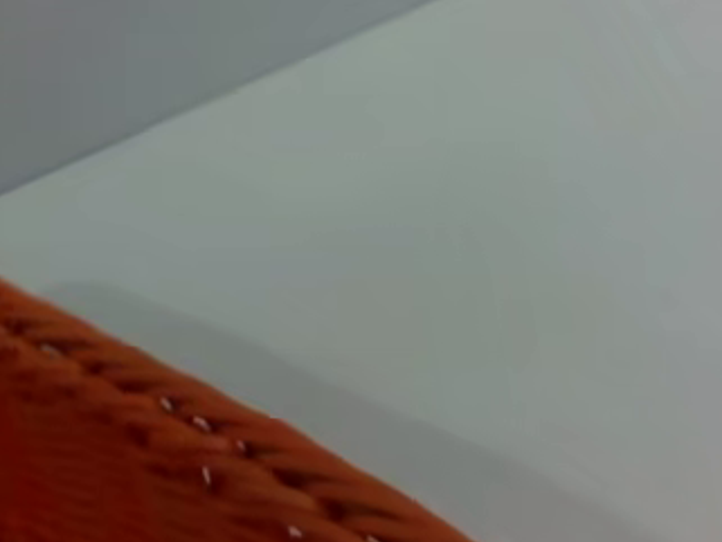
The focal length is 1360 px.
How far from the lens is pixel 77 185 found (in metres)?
0.495

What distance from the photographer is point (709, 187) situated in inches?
15.10

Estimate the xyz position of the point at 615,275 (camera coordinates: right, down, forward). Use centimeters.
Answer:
(6.9, 0.1, 37.8)

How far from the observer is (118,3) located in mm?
446

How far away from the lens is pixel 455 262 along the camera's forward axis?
40.3 cm

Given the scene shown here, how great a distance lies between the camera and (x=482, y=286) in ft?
1.289

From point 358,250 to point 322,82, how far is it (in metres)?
0.079

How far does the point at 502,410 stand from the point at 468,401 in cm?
1.0

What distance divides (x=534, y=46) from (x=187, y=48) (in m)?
0.118

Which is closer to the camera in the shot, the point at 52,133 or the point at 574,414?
the point at 574,414

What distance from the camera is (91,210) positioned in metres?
0.484

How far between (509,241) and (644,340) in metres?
0.055

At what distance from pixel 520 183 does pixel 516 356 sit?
0.202 ft

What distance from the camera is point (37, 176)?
1.647ft

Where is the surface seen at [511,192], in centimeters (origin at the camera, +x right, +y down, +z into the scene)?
(4.5, -2.4, 41.0)

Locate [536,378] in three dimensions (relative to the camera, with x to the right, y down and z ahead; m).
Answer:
(0.047, 0.029, 0.368)

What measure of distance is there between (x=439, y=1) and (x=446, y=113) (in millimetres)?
51

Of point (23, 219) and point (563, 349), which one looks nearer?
point (563, 349)

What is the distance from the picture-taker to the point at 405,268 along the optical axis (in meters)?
0.408

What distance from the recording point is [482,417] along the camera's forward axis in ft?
1.205
